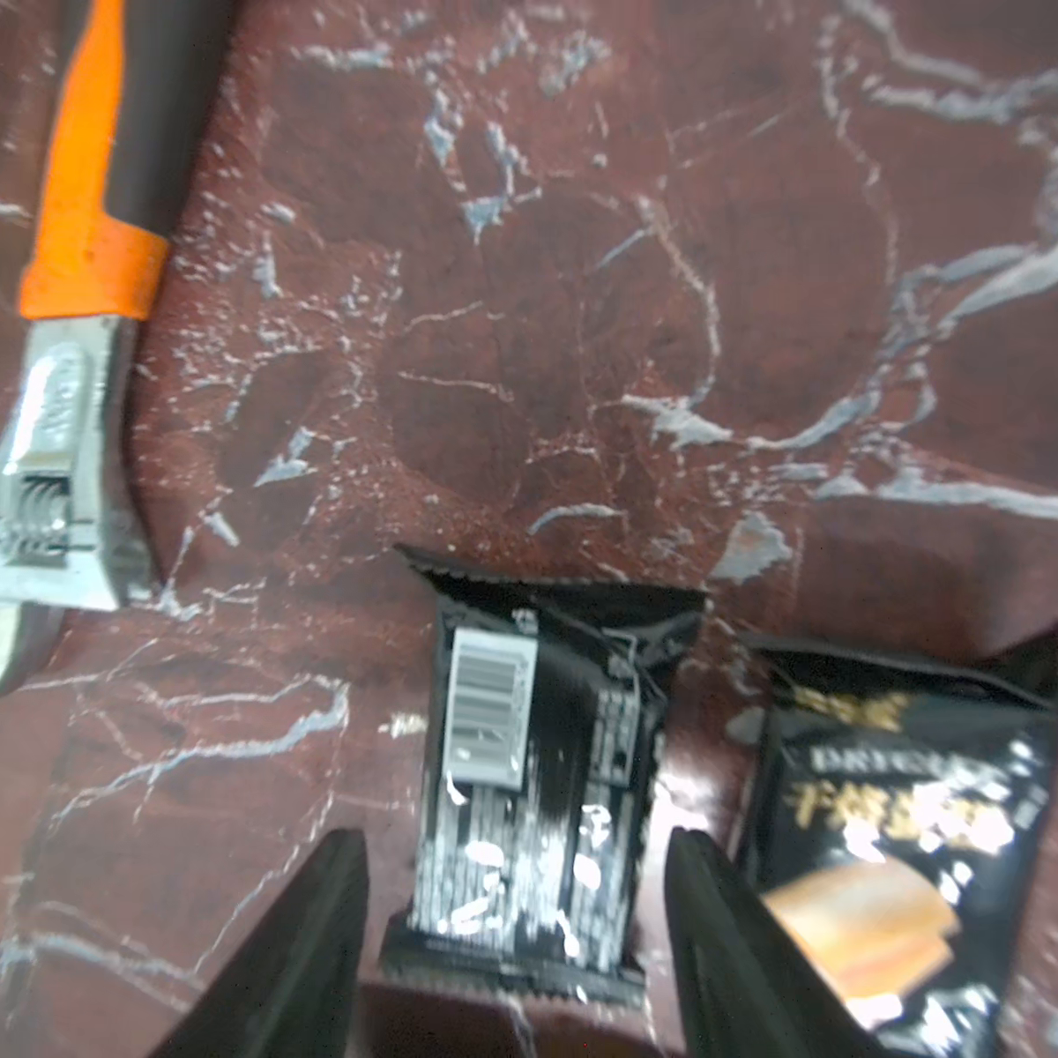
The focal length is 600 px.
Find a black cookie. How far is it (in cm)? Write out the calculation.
Location: (532, 778)
Opposite edges: (497, 991), (555, 580)
Apparent size = √((555 − 497)² + (991 − 580)²) = 415 px
Real size ≈ 7.9 cm
Distance = focal length × real size / apparent size = 600 × 7.9 / 415 = 11.4 cm
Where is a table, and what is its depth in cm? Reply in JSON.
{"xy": [596, 367], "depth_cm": 10.9}
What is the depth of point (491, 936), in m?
0.116
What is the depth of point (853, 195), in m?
0.097
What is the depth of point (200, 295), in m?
0.123
